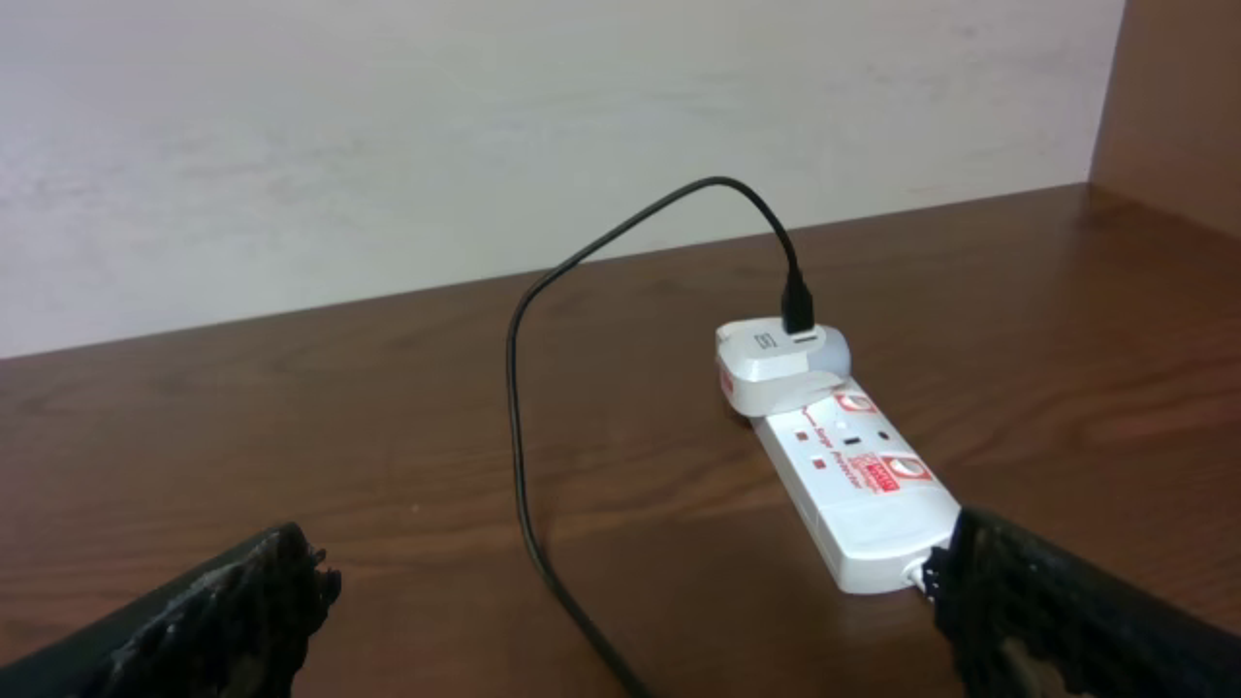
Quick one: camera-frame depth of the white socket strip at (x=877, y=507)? Estimated at 0.280 metres.
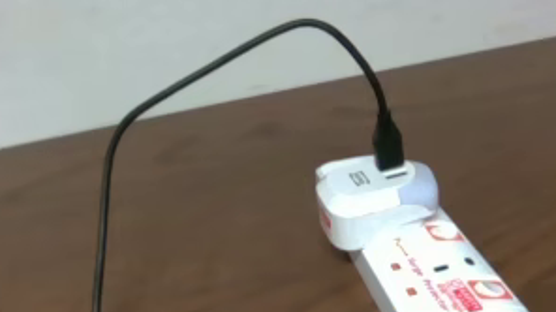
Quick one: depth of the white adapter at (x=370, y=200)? Estimated at 0.346 metres.
